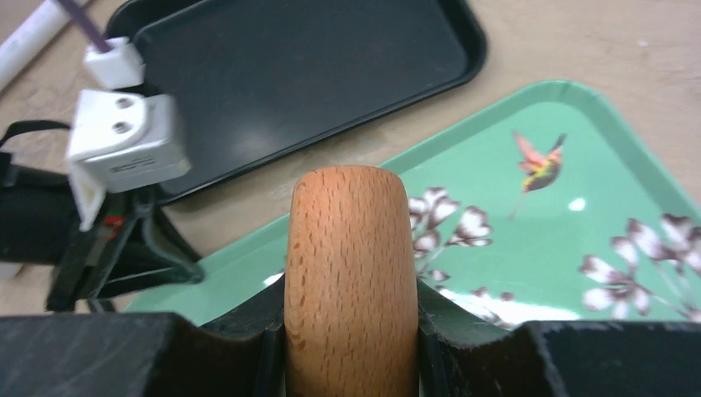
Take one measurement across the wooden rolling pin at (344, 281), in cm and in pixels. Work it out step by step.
True size ≈ 3.3 cm
Edges: (285, 281), (415, 281)
Size in pixels = 415 - 285 = 130 px
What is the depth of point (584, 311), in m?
0.256
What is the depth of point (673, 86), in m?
0.287
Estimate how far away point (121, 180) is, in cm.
17.2
